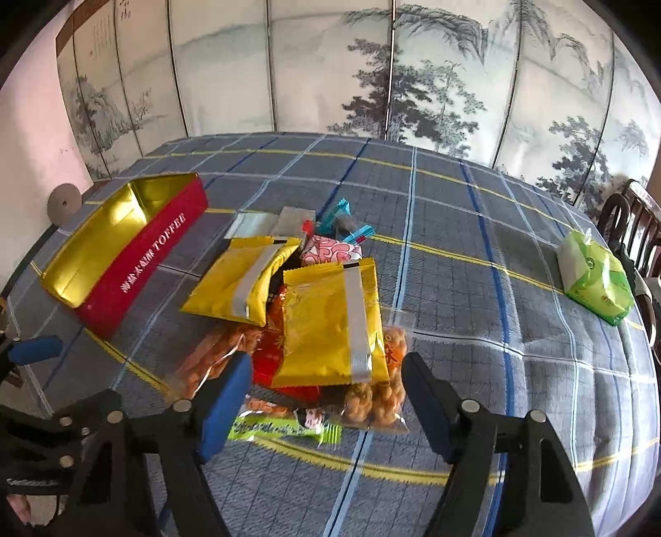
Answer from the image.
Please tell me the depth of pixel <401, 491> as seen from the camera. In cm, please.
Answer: It's 11.6 centimetres away.
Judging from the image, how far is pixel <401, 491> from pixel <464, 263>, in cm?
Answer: Roughly 22.6 centimetres in a straight line.
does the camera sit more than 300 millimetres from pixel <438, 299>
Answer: No.
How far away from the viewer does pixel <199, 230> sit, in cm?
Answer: I'd say 28.4 centimetres.
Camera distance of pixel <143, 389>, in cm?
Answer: Somewhere near 15.5 centimetres.
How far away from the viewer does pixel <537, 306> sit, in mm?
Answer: I'd say 206 millimetres.
